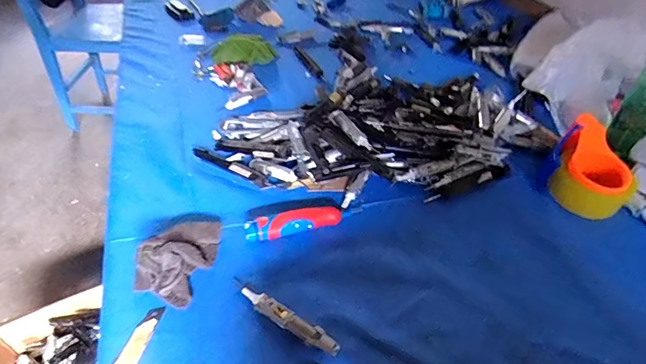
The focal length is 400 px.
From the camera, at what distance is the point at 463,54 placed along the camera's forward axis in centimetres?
91.3

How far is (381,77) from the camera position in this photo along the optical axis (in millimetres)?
849

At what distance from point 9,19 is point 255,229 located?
7.841ft

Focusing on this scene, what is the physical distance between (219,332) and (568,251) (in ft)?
1.503

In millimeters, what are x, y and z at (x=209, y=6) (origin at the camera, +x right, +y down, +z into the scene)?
(-327, -502, 1137)

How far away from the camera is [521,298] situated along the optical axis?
0.479 meters

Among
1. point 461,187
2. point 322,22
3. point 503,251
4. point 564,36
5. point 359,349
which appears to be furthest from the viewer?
point 322,22

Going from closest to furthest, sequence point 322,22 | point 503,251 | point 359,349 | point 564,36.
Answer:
1. point 359,349
2. point 503,251
3. point 564,36
4. point 322,22

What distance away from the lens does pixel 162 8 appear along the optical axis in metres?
1.111

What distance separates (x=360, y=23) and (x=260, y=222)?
0.709 metres

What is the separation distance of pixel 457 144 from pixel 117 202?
51.5 centimetres

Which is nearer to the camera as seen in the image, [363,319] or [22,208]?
[363,319]

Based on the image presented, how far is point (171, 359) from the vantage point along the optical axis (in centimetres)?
41.2

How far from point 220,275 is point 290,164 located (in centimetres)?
19.1

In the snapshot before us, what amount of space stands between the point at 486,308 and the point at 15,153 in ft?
5.881

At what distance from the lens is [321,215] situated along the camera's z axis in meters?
0.526

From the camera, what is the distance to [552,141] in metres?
0.660

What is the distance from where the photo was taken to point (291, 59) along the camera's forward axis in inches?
35.32

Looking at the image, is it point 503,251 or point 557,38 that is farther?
point 557,38

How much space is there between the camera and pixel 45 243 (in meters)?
1.256

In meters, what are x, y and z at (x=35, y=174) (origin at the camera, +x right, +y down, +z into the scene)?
(-1.069, -0.028, 1.473)

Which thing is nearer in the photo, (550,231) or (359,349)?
(359,349)

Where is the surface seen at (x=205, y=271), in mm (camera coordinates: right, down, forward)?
(-144, 109, 484)
